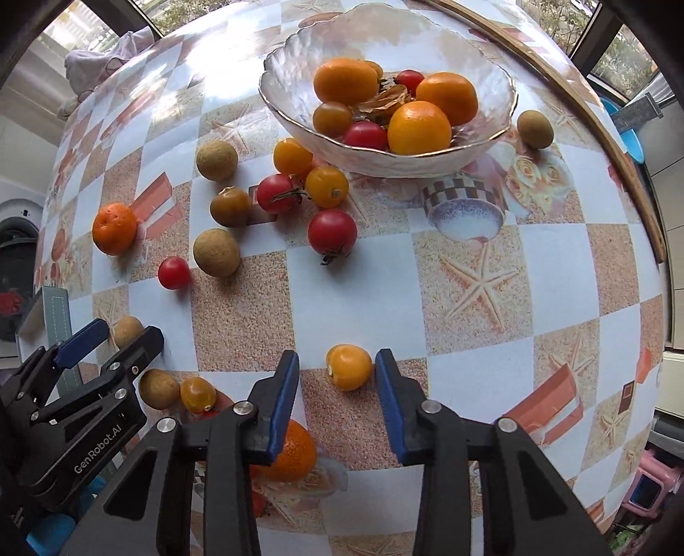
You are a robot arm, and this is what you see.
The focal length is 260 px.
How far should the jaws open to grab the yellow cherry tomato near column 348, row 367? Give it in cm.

2.0

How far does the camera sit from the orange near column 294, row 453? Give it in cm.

10.0

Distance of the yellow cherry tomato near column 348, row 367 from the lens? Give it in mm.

109

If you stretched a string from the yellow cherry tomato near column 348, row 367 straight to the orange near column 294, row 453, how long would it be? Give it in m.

0.047

